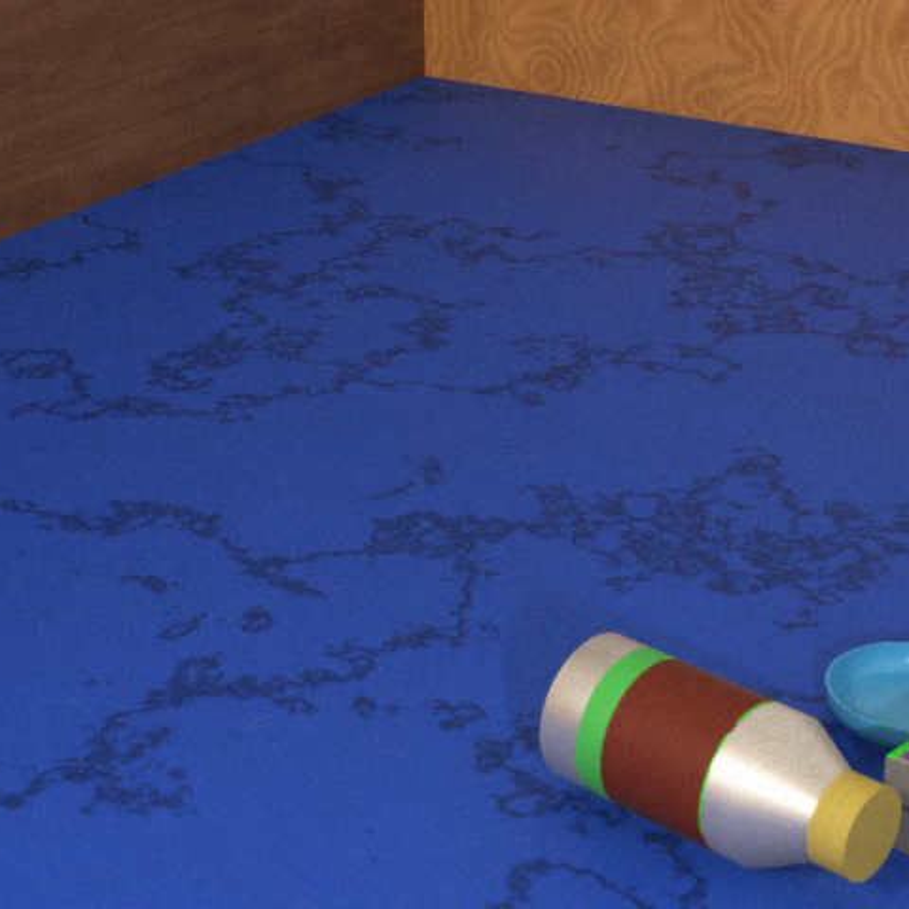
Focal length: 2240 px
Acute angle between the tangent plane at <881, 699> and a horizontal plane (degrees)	0 degrees
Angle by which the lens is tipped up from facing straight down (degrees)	66 degrees
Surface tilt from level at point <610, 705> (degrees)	47 degrees
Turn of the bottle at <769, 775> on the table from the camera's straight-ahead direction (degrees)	47 degrees
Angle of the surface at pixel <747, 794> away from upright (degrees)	23 degrees
